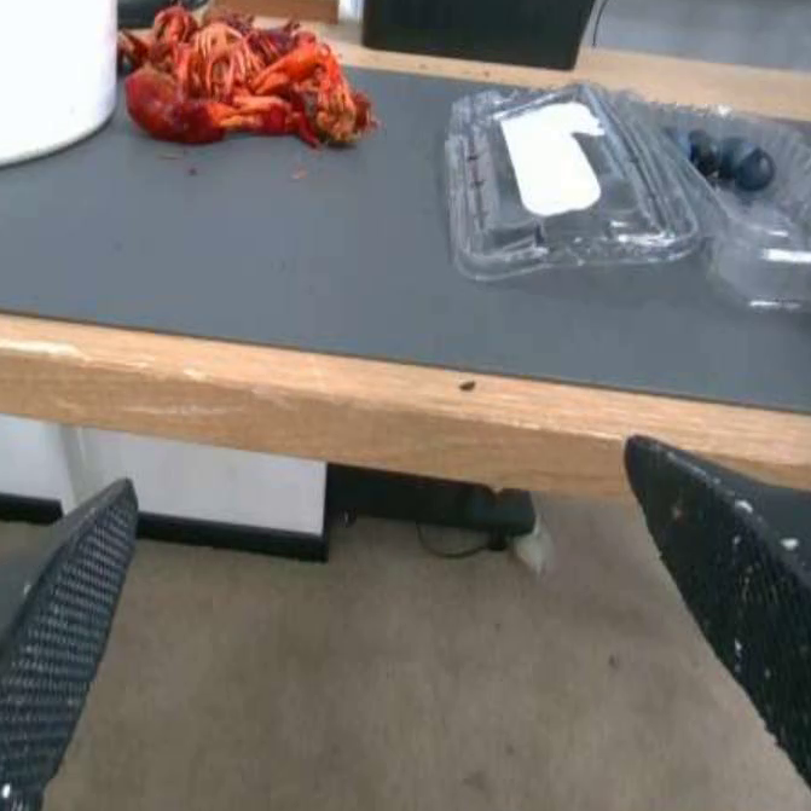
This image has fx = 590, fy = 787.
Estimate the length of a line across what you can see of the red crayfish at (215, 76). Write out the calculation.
True span ~ 13.2 cm
Opposite edges: (127, 74), (347, 80)
Apparent span = sqrt((347 - 127)**2 + (80 - 74)**2) = 220 px
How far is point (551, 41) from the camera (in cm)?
60.0
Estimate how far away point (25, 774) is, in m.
0.079
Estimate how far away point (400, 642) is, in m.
1.061
